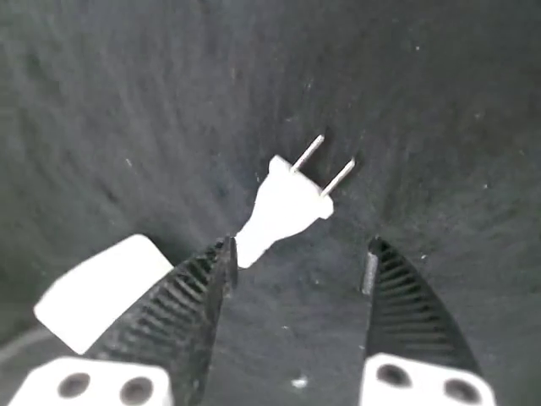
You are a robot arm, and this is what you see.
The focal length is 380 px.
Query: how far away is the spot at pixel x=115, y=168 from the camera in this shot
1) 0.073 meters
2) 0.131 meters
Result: 2)
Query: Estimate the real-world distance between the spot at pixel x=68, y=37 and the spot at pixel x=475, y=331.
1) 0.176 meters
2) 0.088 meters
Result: 1)
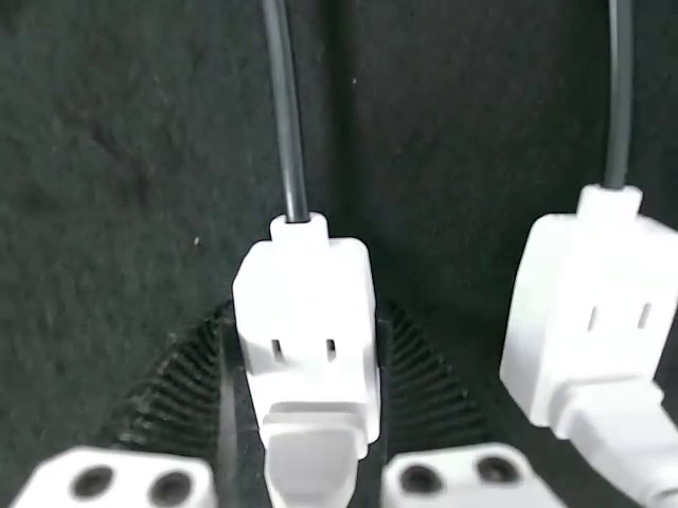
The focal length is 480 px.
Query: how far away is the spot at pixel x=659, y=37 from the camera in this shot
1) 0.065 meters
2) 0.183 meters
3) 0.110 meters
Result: 3)
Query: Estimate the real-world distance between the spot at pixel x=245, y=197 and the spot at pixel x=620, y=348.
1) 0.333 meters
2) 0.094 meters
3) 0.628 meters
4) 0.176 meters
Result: 2)
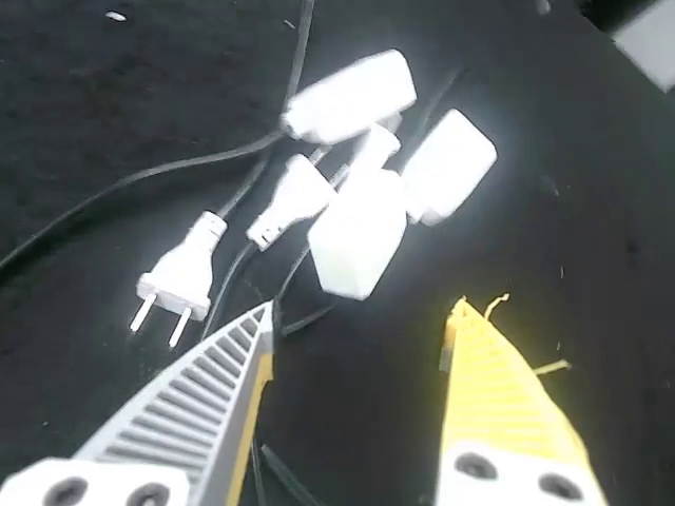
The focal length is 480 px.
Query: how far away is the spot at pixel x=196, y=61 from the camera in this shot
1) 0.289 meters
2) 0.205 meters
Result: 2)
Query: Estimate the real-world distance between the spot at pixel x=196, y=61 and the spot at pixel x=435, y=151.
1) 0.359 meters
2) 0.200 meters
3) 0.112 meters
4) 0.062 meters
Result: 3)
